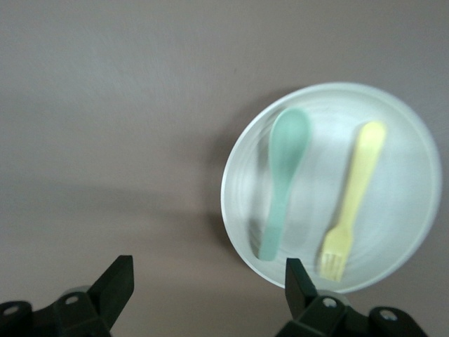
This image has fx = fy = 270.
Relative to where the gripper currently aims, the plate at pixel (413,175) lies 196 millimetres to the right and 49 millimetres up.
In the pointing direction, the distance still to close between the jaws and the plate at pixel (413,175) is 109 millimetres.
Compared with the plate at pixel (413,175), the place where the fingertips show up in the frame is lower.
